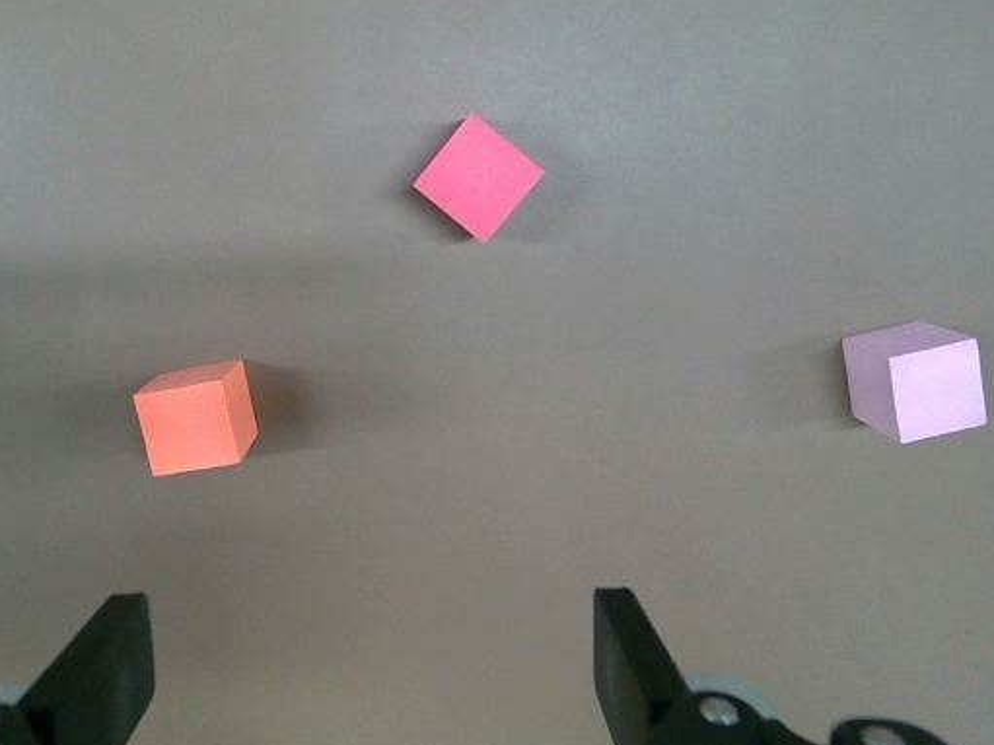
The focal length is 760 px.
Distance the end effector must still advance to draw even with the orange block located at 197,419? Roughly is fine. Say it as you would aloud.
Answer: thirty-four centimetres
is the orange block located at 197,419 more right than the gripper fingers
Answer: no
